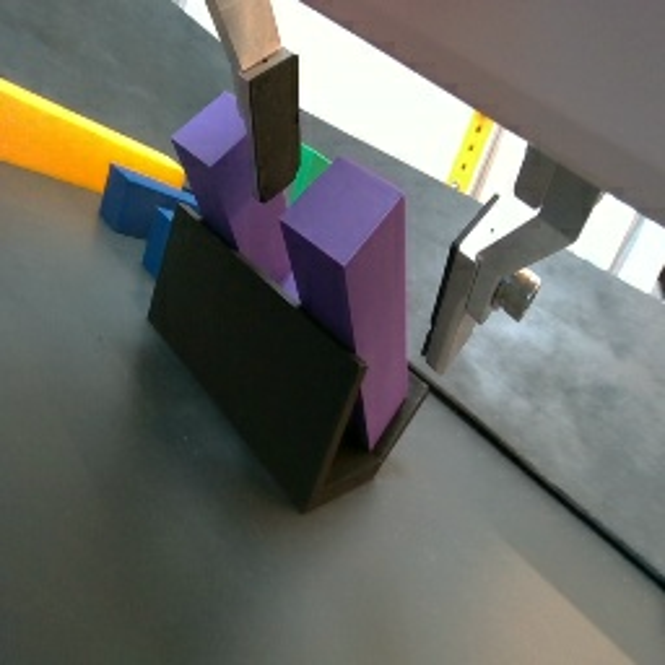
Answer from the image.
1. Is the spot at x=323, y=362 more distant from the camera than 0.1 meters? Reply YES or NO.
YES
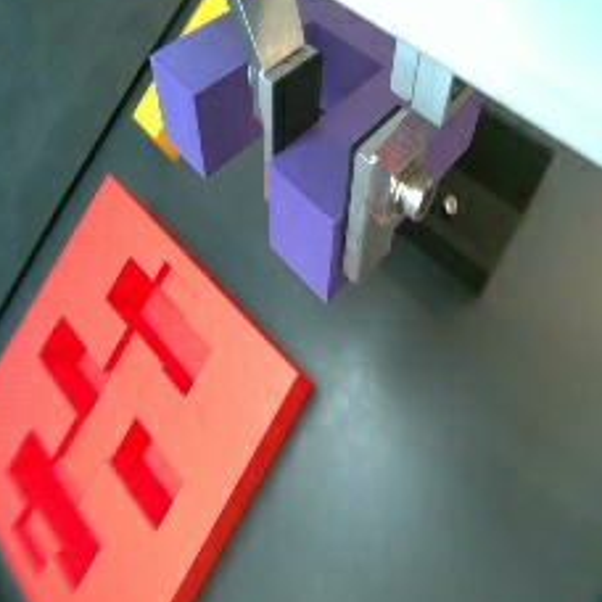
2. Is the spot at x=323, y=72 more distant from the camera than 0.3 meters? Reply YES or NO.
NO
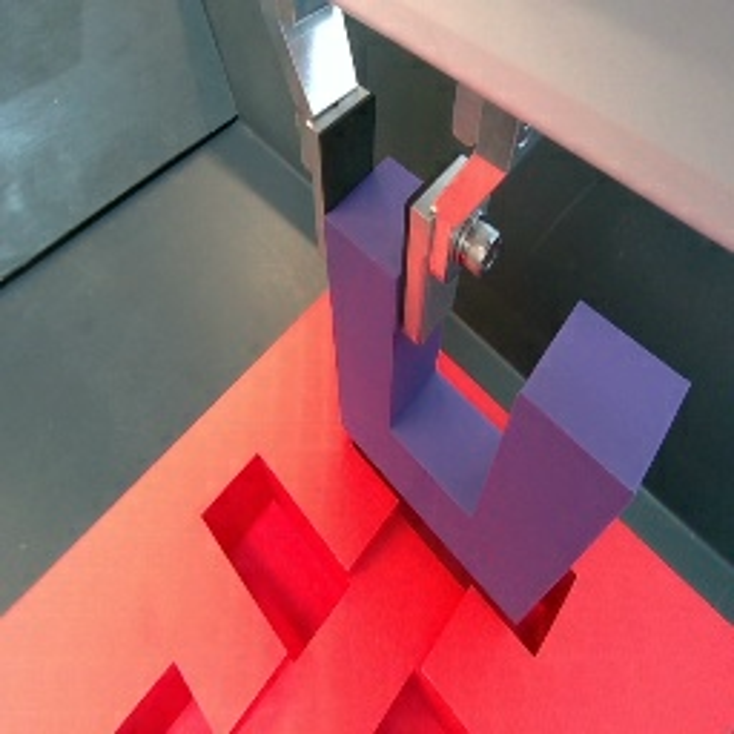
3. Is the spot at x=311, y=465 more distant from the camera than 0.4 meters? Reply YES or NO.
NO
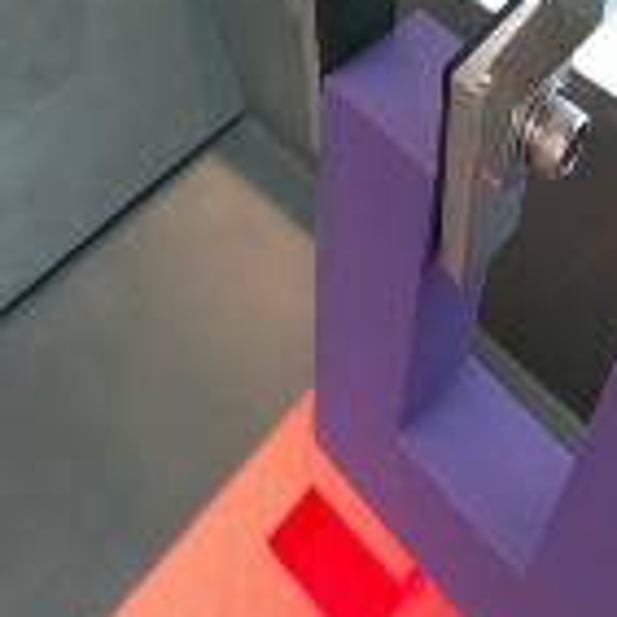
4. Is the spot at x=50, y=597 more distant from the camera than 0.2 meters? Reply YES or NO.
YES
